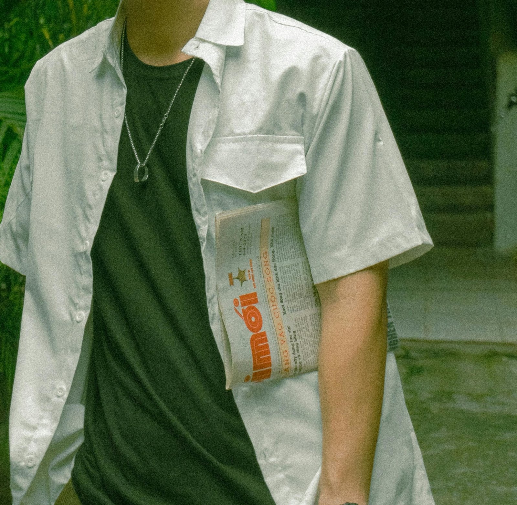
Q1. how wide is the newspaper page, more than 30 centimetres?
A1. nope

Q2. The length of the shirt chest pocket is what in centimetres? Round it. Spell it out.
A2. fifteen centimetres

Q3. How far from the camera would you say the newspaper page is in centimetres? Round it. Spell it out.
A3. one hundred seventy-two centimetres

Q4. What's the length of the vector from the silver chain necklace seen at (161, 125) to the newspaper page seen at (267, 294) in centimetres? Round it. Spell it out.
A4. thirty centimetres

